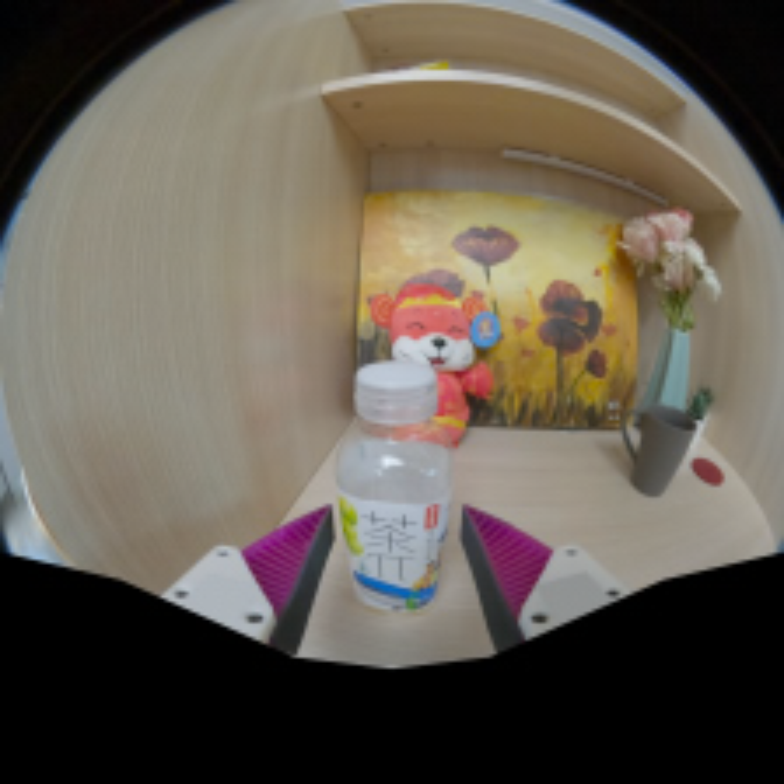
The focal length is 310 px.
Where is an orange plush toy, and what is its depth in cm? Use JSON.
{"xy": [432, 323], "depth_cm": 37.4}
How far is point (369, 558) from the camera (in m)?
0.16
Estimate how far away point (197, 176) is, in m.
0.13
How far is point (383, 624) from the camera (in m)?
0.18
